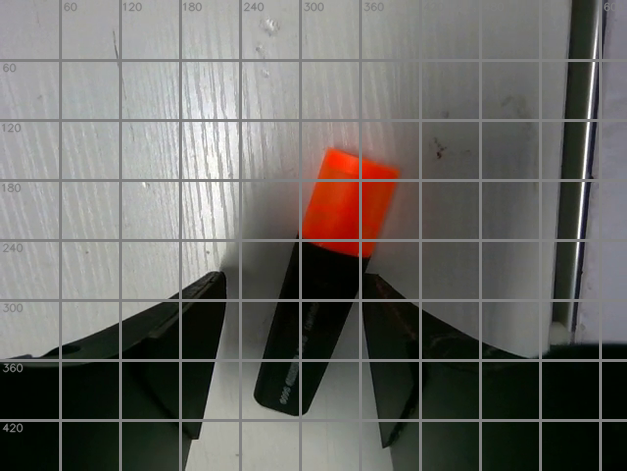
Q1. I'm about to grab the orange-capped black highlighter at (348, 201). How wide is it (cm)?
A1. 2.6 centimetres

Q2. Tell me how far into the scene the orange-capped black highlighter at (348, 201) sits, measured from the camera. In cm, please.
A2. 12.9 centimetres

